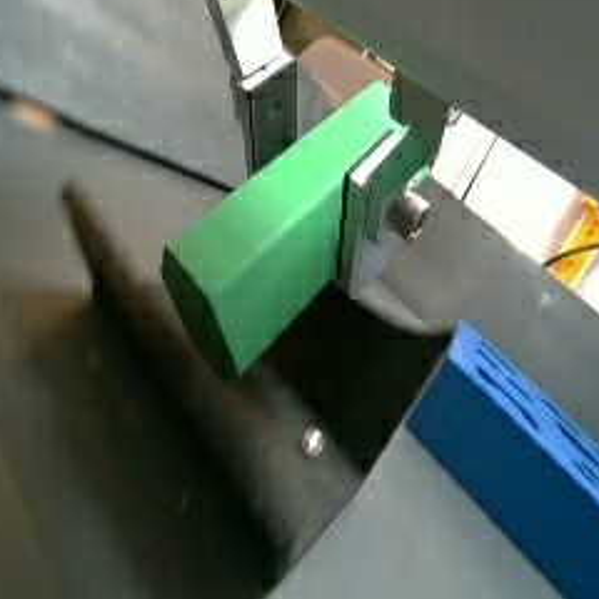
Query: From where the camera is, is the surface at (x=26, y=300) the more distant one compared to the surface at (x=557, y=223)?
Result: No.
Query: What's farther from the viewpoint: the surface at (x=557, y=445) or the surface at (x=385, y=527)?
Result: The surface at (x=557, y=445).
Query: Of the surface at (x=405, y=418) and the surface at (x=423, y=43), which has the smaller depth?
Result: The surface at (x=423, y=43).
